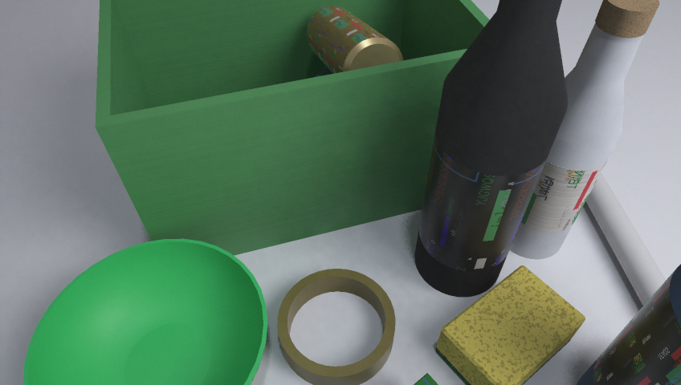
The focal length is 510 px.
How far off is the can at [348, 41] from whoever took this picture?
=> about 41.6 cm
Camera distance of the sponge at [508, 332]?
=> about 36.8 cm
Which one is more in the foreground, the spot at pixel [345, 275] or the bottle at [585, 127]?
=> the bottle at [585, 127]
How far is the spot at pixel [413, 111] from me, looking through this camera?
=> about 39.6 cm
Is the spot at pixel [454, 292] nearer than 80 cm to the camera or not?
=> yes
So how far is the sponge at [508, 332] from the bottle at [585, 127]?
=> about 15.5 cm
